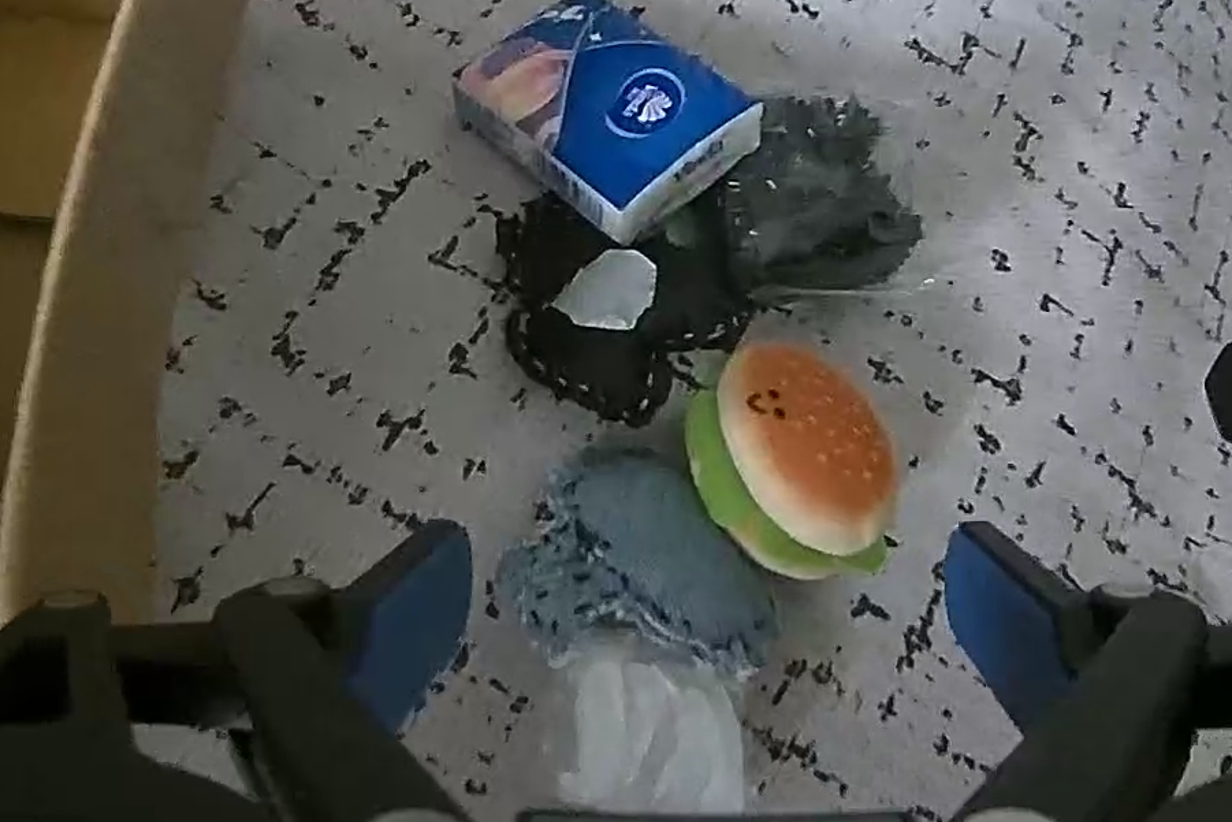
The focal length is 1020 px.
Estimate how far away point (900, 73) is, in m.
0.338
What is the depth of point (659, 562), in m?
0.206
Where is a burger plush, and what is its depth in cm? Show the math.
Location: (795, 467)
Opposite edges: (792, 345), (792, 577)
Apparent size = 577 - 345 = 232 px
Real size ≈ 5.4 cm
Depth = focal length · real size / apparent size = 1020 · 5.4 / 232 = 23.7 cm
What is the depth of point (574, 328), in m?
0.236
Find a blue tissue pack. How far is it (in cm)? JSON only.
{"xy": [621, 121], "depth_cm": 25.4}
